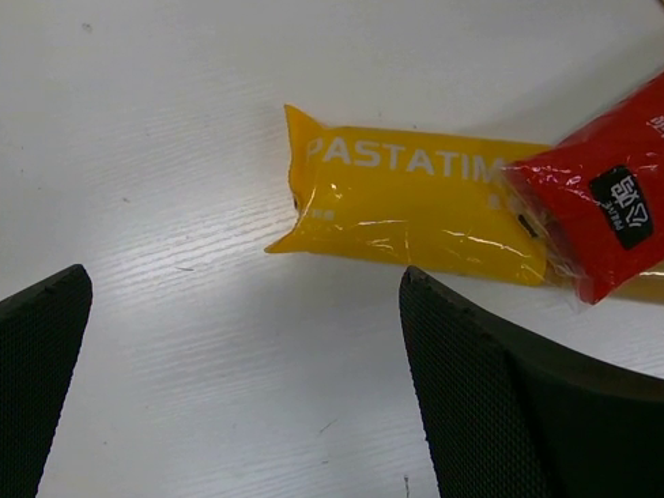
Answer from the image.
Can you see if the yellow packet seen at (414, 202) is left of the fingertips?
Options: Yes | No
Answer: No
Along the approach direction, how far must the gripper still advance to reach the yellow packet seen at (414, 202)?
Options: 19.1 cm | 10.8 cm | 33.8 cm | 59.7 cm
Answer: 10.8 cm
